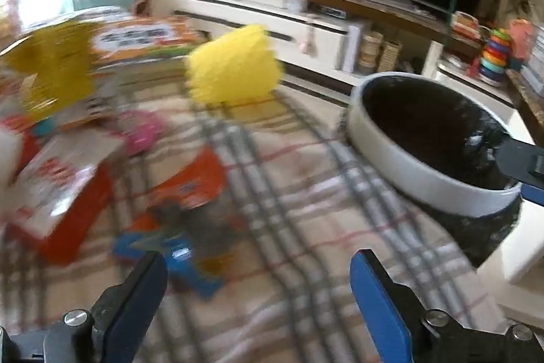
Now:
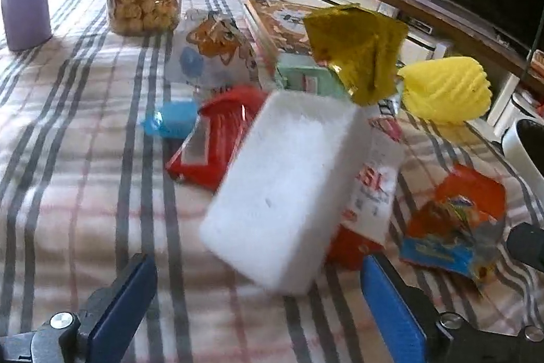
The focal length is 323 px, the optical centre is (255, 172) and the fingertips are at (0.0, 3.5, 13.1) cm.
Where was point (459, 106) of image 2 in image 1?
[235, 84]
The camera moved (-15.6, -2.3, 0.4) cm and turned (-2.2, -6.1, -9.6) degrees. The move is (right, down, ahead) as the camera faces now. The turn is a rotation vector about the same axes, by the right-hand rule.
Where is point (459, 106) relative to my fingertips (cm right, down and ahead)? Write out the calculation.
Same point in image 1: (235, 84)
Lens distortion: too large to triangulate
Estimated depth ≈ 23.9 cm
Right of the camera ≈ 18.0 cm
Down from the camera ≈ -5.8 cm
Offset = (right, down, depth) - fingertips = (18.0, -5.8, 23.9) - (0.0, 3.5, 13.1) = (18.0, -9.3, 10.8) cm
Is that point where the fingertips would close? no
